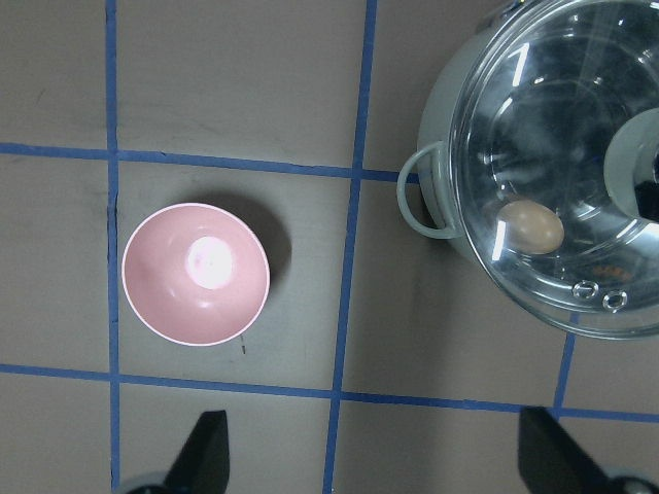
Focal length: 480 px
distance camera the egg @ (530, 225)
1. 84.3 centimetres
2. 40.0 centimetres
2
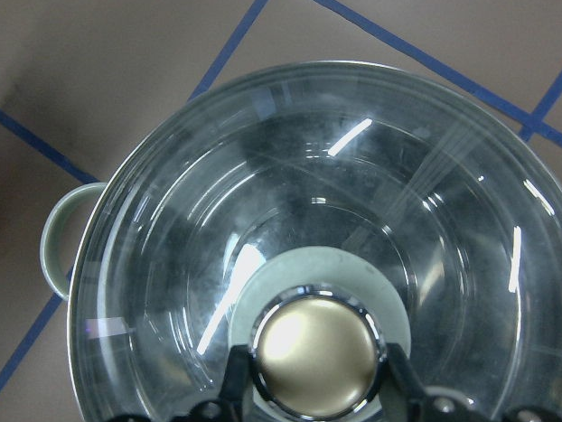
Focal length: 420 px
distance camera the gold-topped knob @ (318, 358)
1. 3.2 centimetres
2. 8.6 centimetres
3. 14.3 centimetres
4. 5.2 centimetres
3
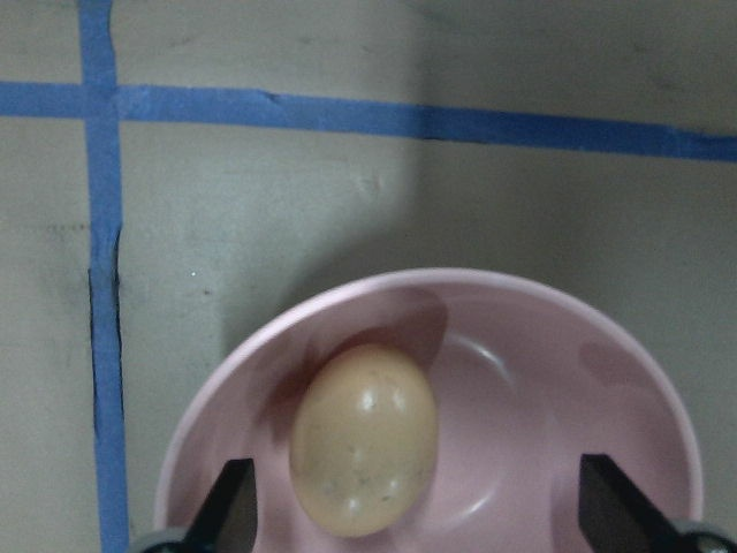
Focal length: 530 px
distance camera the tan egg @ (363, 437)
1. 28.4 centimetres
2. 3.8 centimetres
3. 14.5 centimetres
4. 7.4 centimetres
3
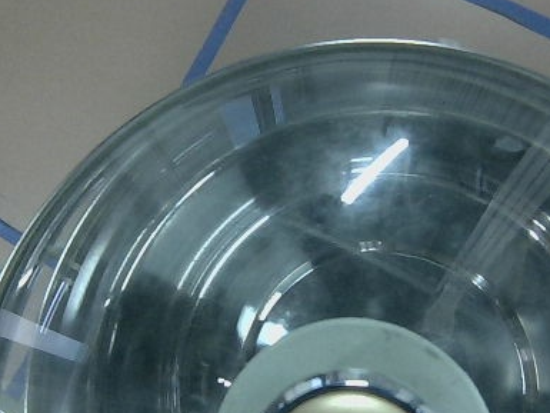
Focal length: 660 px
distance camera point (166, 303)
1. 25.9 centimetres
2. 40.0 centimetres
1
